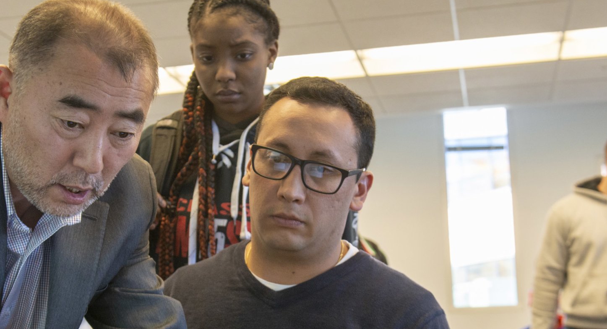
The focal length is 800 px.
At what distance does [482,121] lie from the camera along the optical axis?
28.4 ft

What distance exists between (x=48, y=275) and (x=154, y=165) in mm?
817

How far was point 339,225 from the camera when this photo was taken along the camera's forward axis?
1.47 metres

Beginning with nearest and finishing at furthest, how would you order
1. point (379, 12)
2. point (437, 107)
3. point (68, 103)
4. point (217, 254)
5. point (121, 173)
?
point (68, 103)
point (121, 173)
point (217, 254)
point (379, 12)
point (437, 107)

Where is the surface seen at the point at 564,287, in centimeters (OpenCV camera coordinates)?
(126, 60, 394)

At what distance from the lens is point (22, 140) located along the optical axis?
1.11m

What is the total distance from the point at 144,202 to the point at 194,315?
0.26 metres

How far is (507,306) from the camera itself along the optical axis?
823 centimetres

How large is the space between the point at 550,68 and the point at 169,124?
557cm

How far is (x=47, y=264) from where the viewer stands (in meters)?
1.21

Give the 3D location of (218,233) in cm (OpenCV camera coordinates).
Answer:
(-21, 17, 192)

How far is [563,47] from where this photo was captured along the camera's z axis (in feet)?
21.5

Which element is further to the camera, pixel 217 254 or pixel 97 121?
pixel 217 254

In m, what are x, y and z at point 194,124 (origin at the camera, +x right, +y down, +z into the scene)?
(-0.28, -0.10, 2.01)

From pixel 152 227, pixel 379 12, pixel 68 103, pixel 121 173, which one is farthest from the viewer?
pixel 379 12

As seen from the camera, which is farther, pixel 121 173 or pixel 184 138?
pixel 184 138

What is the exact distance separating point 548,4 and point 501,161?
10.7 feet

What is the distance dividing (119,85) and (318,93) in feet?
1.64

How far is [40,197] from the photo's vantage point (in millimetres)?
1124

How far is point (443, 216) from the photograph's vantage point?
8540mm

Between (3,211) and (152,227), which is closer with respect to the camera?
(3,211)

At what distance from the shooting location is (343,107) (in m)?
1.51

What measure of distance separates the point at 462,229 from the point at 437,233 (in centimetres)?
26
